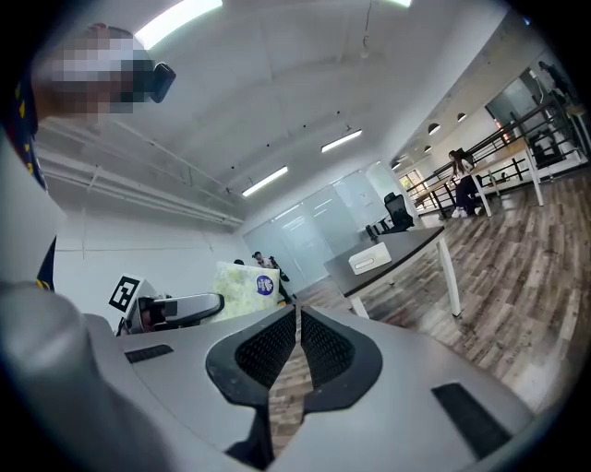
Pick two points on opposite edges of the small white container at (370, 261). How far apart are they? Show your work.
Actual size ≈ 24.9 cm
Opposite edges: (351, 267), (388, 250)
Apparent size = √((388 − 351)² + (267 − 250)²) = 41 px
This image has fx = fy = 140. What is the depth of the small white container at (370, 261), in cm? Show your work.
Depth = focal length × actual size ÷ apparent size = 140 × 24.9 ÷ 41 = 85.0 cm
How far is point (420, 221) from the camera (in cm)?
330.0
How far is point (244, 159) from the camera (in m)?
3.17
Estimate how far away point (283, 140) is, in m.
3.23
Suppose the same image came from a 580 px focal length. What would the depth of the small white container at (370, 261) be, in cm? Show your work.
Depth = focal length × actual size ÷ apparent size = 580 × 24.9 ÷ 41 = 352.2 cm
